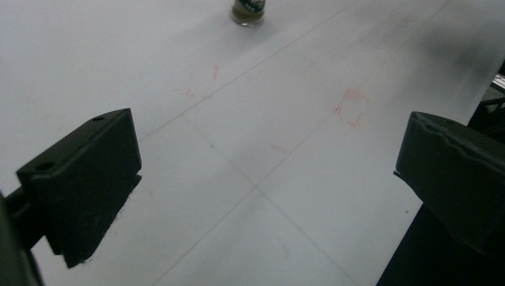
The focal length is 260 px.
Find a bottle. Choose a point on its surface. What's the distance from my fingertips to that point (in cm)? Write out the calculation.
Where the fingertips would meet: at (264, 131), depth ≈ 10.8 cm
Bottle: at (249, 18), depth ≈ 30.0 cm
Forward = object depth − fingertip depth = 30.0 − 10.8 = 19.2 cm
Right of the fingertips ≈ -0.8 cm
Down from the fingertips ≈ -14.1 cm
Distance = √(forward² + right² + down²) = √(19.2² + (-0.8)² + (-14.1)²) = 23.8 cm
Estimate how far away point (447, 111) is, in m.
0.28
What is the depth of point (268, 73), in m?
0.27
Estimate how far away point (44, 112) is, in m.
0.21
